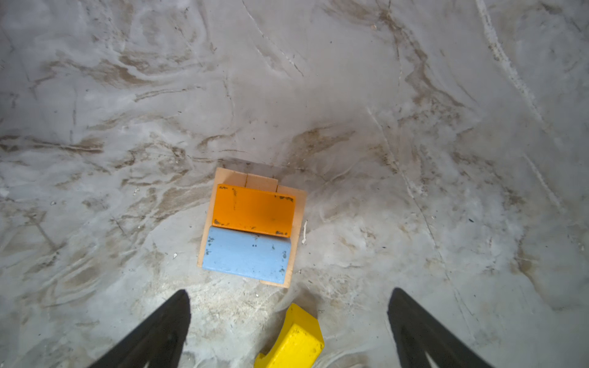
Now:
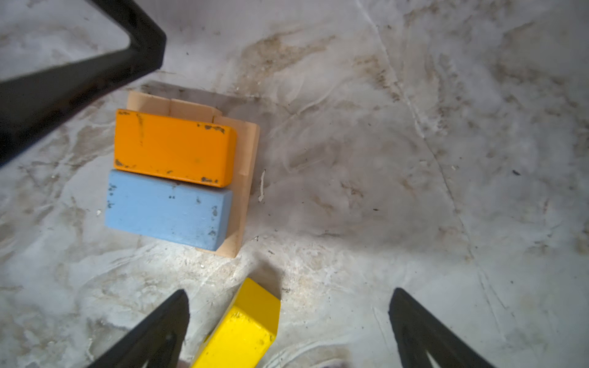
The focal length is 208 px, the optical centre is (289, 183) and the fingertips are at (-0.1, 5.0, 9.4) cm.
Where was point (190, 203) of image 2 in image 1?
[267, 249]
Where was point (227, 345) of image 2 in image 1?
[289, 355]
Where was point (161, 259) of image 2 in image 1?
[224, 291]
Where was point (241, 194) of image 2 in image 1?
[294, 240]
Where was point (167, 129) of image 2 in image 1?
[253, 198]
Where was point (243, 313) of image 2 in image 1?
[301, 329]
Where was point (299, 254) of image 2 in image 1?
[331, 283]
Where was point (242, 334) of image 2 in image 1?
[300, 345]
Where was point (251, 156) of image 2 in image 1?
[303, 213]
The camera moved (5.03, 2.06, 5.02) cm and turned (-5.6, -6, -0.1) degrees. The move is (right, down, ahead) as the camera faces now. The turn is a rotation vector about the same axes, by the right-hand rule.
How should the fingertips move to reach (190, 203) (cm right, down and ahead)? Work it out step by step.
In image 1: (267, 249)
Lens distortion: small
With the camera's turn undone = (267, 249) rotated by (5.6, 6, 0.1) degrees = (289, 227)
Parallax in x = 289 - 190 = 99 px
Pixels from centre = 289 - 289 = 0 px
Depth = (focal length · move right - pixels from centre · move ahead) / parallax = (208 · 5.03 - 0 · 5.02) / 99 = (1046.24 - 0) / 99 = 1046.24 / 99 = 10.6 cm
Right of the camera = (x - centre x) · depth / focal length = (190 - 289) · 10.6 / 208 = -5.0 cm
Down from the camera = (y - centre y) · depth / focal length = (203 - 183) · 10.6 / 208 = 1.0 cm
Offset = (right, down, depth) - fingertips = (-5.0, 1.0, 10.6) - (-0.1, 5.0, 9.4) = (-4.9, -4.0, 1.2) cm
Is that point where the fingertips would close? no
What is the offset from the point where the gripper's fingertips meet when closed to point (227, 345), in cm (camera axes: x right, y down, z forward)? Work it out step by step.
In image 1: (289, 355)
Lens distortion: small
With the camera's turn undone = (289, 355) rotated by (5.6, 6, 0.1) degrees = (310, 324)
Parallax in x = 310 - 227 = 83 px
Pixels from centre = 310 - 289 = 21 px
Depth = (focal length · move right - pixels from centre · move ahead) / parallax = (208 · 5.03 - 21 · 5.02) / 83 = (1046.24 - 105.42) / 83 = 940.82 / 83 = 11.3 cm
Right of the camera ≈ -3.4 cm
Down from the camera ≈ 8.2 cm
Offset = (right, down, depth) - fingertips = (-3.4, 8.2, 11.3) - (-0.1, 5.0, 9.4) = (-3.3, 3.2, 1.9) cm
Is that point where the fingertips would close? no
